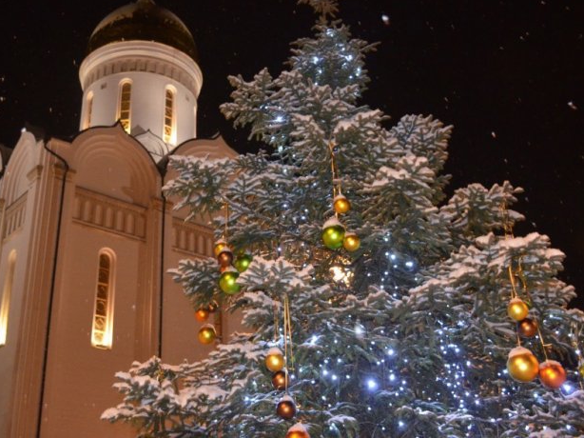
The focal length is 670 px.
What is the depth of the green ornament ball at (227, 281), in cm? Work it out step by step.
Endpoints: (229, 267), (229, 295)
Physical span: about 23.8 cm
Span in the image = 295 - 267 = 28 px
Distance from the camera = focal length * physical span / span in the image = 670 * 23.8 / 28 = 569.5 cm
